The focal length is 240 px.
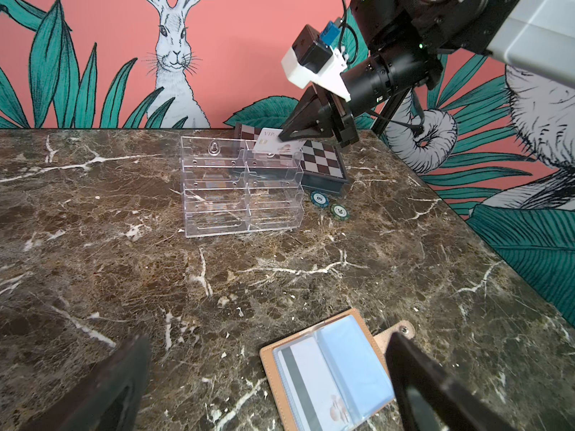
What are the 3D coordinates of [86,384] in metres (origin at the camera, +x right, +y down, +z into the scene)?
(-0.058, 0.045, 0.065)

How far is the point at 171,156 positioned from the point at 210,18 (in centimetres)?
25.0

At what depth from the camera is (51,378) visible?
0.215m

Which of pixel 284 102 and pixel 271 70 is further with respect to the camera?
pixel 284 102

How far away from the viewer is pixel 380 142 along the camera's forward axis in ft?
2.545

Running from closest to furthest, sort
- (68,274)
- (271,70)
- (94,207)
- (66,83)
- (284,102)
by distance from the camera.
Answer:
(68,274)
(94,207)
(66,83)
(271,70)
(284,102)

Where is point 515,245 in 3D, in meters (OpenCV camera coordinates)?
(0.534, 0.064, 0.630)

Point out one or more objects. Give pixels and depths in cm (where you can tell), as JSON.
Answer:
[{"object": "acrylic tray", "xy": [210, 194]}, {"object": "white card", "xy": [268, 144], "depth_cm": 38.2}]

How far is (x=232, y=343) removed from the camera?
29.1 centimetres

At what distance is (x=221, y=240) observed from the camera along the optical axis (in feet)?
1.223

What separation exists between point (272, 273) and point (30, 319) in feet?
0.930

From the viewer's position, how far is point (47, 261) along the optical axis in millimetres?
270

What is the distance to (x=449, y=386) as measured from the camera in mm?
72

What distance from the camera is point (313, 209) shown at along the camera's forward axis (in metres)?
0.485

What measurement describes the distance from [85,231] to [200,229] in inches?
6.00

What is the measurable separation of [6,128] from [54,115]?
81mm

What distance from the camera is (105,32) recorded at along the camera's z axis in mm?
365

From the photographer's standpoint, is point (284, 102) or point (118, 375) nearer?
point (118, 375)
